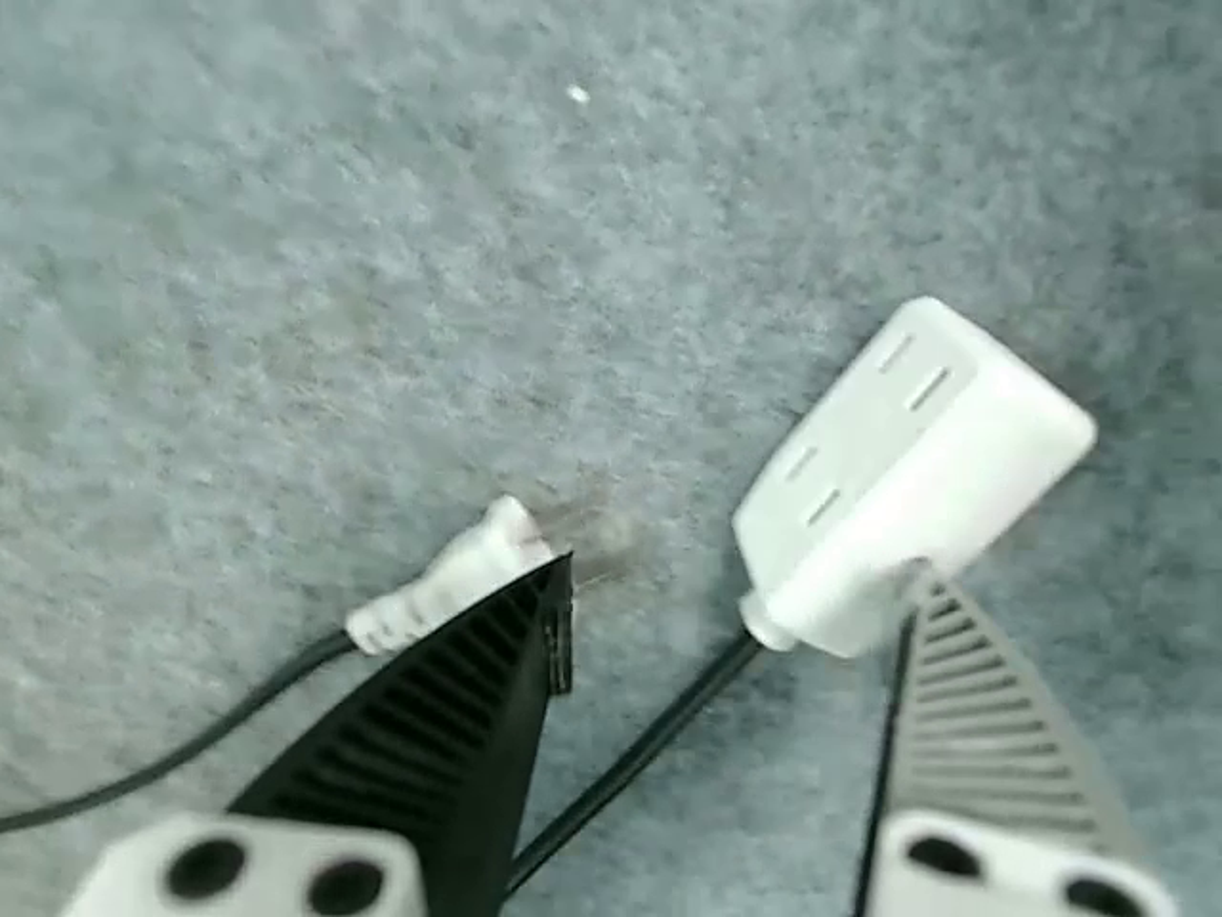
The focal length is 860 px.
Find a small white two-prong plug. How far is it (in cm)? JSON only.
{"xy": [459, 575], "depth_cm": 14.7}
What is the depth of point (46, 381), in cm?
14.5
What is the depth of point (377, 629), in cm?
15.4
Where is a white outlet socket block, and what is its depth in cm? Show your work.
Pixel: (915, 478)
Opposite edges: (778, 629), (1015, 354)
Size in pixels = sqrt((1015 - 778)^2 + (629 - 354)^2) = 363 px
Physical size ≈ 5.1 cm
Depth = focal length * physical size / size in pixels = 860 * 5.1 / 363 = 12.1 cm
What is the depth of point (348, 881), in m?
0.075
